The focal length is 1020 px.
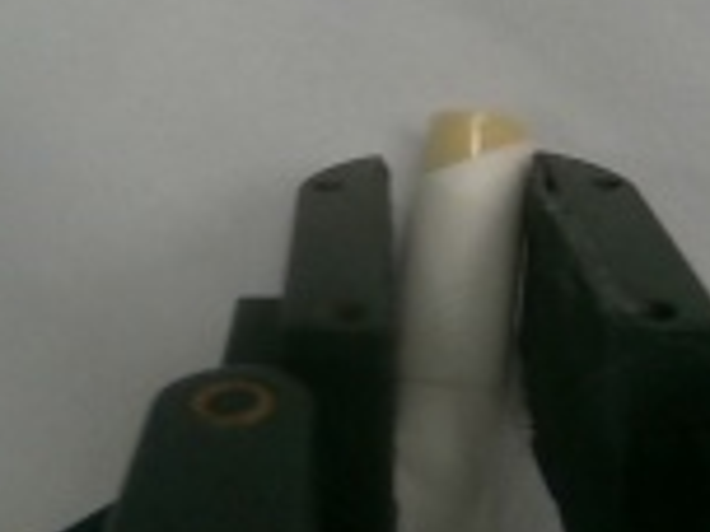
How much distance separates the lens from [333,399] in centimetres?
7.5

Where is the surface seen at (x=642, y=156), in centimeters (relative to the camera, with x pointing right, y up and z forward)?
(3.2, 1.2, 11.3)

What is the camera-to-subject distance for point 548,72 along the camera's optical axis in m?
0.115

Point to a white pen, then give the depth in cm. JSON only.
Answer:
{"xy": [455, 268], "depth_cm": 9.1}

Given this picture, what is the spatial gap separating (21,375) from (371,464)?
0.054 metres

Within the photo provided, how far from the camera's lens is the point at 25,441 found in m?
0.113

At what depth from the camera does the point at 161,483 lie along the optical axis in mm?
62

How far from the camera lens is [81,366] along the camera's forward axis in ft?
0.372

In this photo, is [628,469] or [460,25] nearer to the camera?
[628,469]

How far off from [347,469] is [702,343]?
2.7cm

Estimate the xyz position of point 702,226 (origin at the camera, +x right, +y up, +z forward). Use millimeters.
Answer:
(39, 5, 112)

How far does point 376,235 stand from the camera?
0.085m

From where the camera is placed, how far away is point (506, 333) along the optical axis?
0.092 metres

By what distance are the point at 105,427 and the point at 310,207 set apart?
0.040m

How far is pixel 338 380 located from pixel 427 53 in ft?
0.175

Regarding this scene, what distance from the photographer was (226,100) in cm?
11.6

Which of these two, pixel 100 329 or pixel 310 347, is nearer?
pixel 310 347
